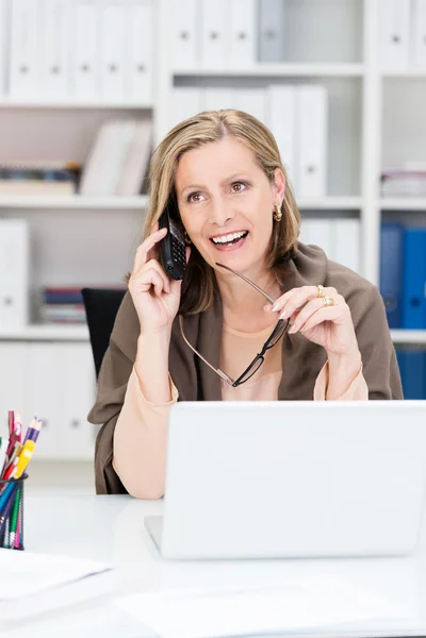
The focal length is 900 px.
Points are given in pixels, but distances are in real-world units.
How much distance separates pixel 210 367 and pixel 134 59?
1.58 metres

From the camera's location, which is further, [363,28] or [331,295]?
[363,28]

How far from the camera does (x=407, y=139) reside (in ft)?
10.5

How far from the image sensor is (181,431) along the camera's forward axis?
0.93 meters

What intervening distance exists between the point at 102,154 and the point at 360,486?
2193 mm

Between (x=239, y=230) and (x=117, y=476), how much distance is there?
1.61 ft

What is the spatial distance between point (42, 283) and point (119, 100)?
72cm

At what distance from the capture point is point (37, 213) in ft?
10.5

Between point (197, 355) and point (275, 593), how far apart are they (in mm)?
823

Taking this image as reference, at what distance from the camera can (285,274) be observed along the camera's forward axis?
1714 mm

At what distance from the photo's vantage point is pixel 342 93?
312cm

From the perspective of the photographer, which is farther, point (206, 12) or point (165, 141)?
point (206, 12)

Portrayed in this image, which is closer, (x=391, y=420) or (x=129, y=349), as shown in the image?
(x=391, y=420)

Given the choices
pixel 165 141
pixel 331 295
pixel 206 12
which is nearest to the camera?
pixel 331 295

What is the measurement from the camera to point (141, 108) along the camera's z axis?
10.1 ft

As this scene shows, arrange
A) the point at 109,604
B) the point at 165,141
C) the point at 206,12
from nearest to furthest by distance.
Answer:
the point at 109,604 → the point at 165,141 → the point at 206,12

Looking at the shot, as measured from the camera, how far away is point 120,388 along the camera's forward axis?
1585 millimetres

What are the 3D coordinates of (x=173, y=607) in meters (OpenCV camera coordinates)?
(-0.04, 0.27, 0.84)

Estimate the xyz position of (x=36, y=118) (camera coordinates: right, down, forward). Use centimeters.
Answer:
(-62, -71, 319)

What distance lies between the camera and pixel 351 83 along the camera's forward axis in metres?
3.10

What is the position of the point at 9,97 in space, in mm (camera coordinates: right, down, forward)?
(-663, -721, 2932)

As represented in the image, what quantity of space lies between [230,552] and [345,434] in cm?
18

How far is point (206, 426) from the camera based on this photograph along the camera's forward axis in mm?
933
